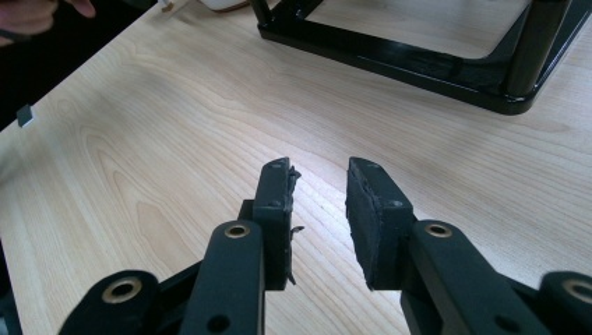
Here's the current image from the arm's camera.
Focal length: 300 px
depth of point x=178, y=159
28.1 centimetres.

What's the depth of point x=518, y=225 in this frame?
16.5 centimetres.

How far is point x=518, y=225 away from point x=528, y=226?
0.4 centimetres.

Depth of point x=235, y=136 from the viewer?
27.3 centimetres.

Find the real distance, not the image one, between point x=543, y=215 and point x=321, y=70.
19.9 centimetres.

